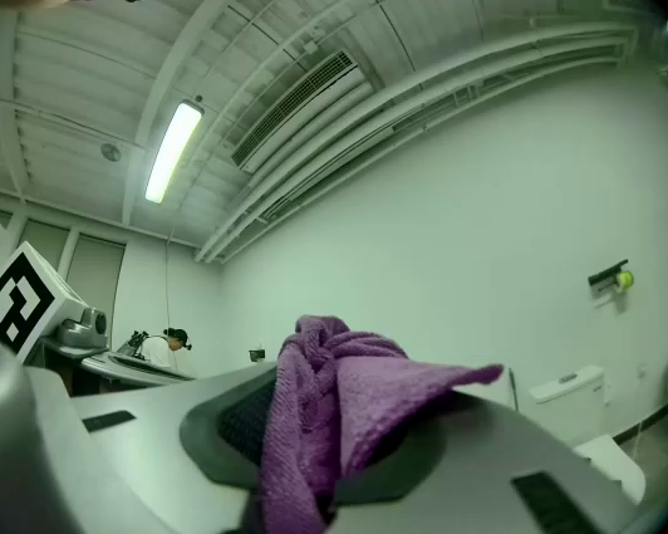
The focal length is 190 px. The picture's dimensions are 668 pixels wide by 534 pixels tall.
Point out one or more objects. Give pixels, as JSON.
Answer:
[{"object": "purple cloth", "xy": [343, 380]}]

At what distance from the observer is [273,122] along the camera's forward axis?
48.50 inches

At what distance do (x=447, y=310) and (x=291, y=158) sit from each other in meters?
1.64

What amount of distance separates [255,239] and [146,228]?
1639 mm

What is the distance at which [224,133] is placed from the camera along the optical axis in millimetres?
1357

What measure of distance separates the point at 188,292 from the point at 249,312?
114.5 centimetres

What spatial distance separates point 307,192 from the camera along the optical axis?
1950mm

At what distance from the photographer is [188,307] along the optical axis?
2.35 meters

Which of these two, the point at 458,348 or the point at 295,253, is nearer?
the point at 458,348

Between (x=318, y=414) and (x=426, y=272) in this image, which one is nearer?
(x=318, y=414)

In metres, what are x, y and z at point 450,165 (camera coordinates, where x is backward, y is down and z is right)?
(-1.241, -0.763, 0.891)

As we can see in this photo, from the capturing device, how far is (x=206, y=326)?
2.48 metres

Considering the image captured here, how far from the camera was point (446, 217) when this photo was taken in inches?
47.83

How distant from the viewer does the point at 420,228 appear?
51.56 inches

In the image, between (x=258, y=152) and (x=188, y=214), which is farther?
(x=188, y=214)

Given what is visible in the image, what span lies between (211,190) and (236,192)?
1.014 ft

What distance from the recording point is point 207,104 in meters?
1.03

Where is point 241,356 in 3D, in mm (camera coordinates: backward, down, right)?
(-2218, 1204, -1217)
